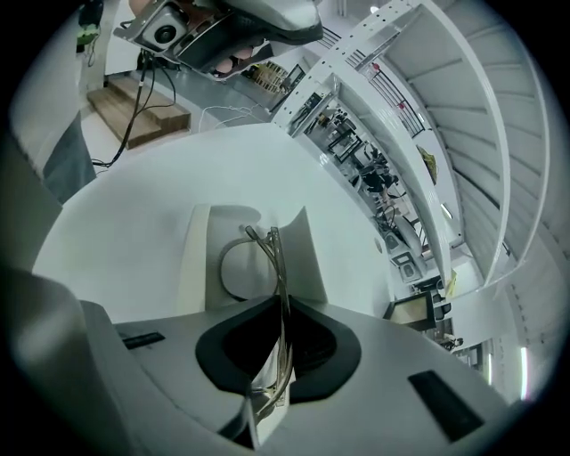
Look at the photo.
1. So how far is the spot at (199, 253) from the spot at (392, 123)? Report lengths in cm. No need to be exact.
The distance is about 52 cm.
2. Of the spot at (269, 165) and the spot at (298, 150), which has the smaller depth?
Should be the spot at (269, 165).
3. camera to the spot at (199, 253) distance pls
Report lengths in cm. No need to be exact.
9 cm, roughly.
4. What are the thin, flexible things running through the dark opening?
They look like a bundle of cables.
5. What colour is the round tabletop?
White
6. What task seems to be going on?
Unclear, possibly handling cables
